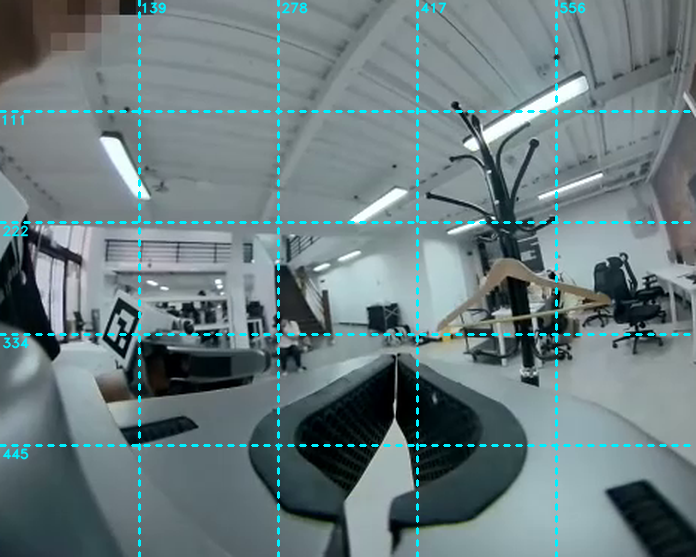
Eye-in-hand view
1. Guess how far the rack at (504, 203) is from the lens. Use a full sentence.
The camera's distance to the rack at (504, 203) comes out to 48 centimeters.
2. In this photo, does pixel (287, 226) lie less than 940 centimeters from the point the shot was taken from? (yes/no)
yes
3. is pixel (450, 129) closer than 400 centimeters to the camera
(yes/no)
yes
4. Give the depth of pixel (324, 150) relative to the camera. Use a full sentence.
Pixel (324, 150) sits 234 centimeters from the camera.
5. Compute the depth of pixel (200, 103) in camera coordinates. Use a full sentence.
The estimated depth of pixel (200, 103) from the camera is 150 centimeters.
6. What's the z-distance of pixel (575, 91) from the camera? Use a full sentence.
The distance from the camera to pixel (575, 91) is 78 centimeters.
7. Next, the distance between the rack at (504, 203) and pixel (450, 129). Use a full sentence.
The rack at (504, 203) and pixel (450, 129) sit about 212 centimeters from each other.
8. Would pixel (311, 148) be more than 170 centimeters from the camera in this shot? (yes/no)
yes
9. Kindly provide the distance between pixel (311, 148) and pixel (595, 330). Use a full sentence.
The distance of pixel (311, 148) from pixel (595, 330) is about 507 centimeters.
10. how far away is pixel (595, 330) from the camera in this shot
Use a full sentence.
Looking through the camera, pixel (595, 330) is about 239 centimeters away.
